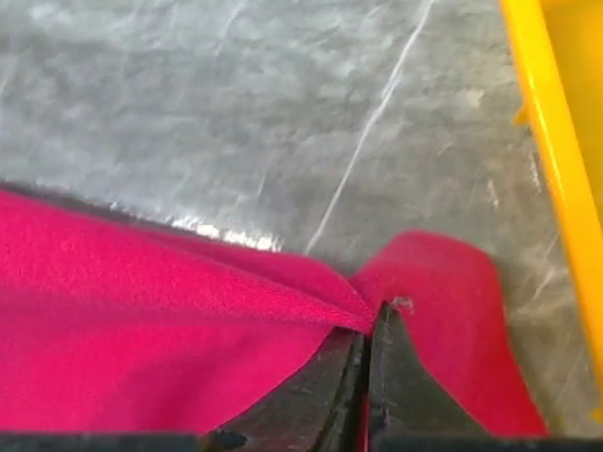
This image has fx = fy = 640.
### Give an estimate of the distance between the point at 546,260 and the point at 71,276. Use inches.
Approximately 7.8in.

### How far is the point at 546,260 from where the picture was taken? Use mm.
That's 264mm.

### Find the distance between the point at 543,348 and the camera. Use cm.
Roughly 26.1cm.

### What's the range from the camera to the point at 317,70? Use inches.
11.3in, roughly.

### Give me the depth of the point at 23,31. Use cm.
It's about 30.9cm away.

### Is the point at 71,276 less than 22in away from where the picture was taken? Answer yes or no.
yes

